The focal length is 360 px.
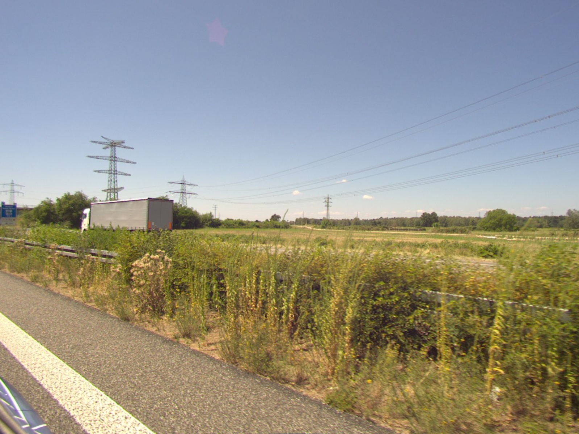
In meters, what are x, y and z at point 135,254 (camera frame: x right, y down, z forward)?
(-3.28, 0.78, 7.76)

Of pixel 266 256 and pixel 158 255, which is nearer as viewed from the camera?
pixel 266 256

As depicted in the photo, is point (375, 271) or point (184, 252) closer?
point (184, 252)

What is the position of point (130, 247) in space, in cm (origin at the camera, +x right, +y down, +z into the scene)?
(-319, 59, 731)

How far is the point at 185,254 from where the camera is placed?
6784 millimetres

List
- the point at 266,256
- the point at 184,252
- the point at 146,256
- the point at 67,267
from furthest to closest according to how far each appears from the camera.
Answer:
the point at 67,267 > the point at 146,256 > the point at 184,252 > the point at 266,256

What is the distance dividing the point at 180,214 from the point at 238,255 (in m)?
28.2

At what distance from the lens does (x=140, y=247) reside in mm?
7791

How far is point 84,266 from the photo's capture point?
9764 millimetres

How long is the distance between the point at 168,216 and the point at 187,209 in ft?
6.19

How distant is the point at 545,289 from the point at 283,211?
265 cm

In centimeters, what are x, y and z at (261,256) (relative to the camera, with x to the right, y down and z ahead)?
(-47, 64, 611)

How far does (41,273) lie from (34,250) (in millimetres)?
2036

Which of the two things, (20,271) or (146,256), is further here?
(20,271)

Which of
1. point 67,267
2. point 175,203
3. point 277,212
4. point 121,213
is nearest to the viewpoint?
point 277,212

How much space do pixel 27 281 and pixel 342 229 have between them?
9.20 meters

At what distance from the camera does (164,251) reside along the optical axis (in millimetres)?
6998

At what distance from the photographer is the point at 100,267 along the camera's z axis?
32.0ft

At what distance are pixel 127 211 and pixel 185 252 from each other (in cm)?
3235

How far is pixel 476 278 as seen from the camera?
351 centimetres

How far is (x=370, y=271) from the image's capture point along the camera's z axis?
1228 cm

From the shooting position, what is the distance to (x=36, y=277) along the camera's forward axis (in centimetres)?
947

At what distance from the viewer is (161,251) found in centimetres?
696
